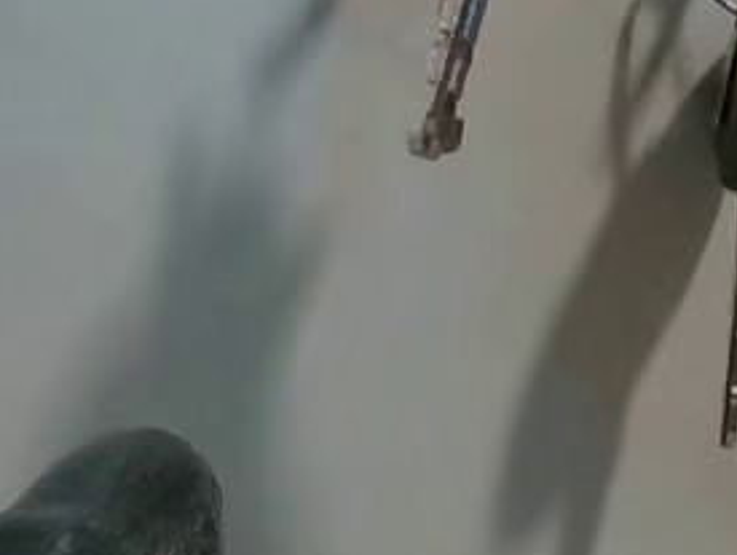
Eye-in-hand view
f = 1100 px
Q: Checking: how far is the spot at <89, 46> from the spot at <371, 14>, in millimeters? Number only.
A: 43
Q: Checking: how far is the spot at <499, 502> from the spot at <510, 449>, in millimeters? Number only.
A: 11
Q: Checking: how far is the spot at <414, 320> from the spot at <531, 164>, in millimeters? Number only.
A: 34
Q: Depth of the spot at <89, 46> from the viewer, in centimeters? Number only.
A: 16.5
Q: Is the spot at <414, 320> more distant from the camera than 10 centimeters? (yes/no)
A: yes
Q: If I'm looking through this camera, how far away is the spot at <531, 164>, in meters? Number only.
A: 0.192
